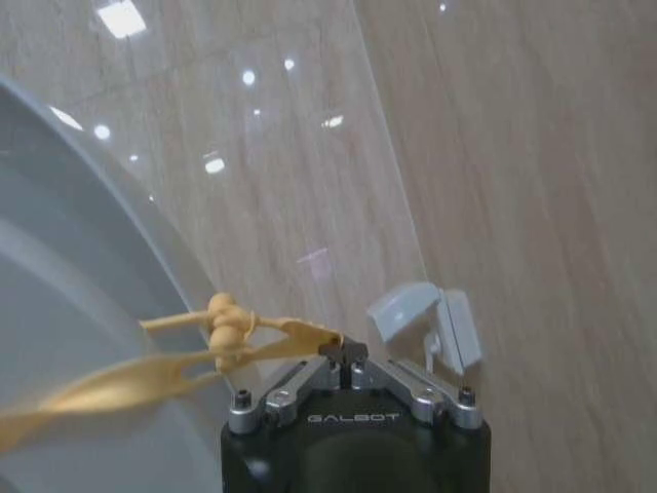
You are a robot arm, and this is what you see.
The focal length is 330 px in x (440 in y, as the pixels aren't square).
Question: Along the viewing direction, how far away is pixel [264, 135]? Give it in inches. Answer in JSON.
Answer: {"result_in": 24.9}

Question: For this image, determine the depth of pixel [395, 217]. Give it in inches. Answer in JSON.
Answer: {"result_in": 24.6}

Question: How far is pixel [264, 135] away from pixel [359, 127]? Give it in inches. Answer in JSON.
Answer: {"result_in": 7.2}

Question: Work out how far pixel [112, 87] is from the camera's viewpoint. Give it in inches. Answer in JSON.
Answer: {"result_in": 24.6}

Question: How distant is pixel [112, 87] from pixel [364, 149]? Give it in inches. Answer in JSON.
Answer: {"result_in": 19.2}

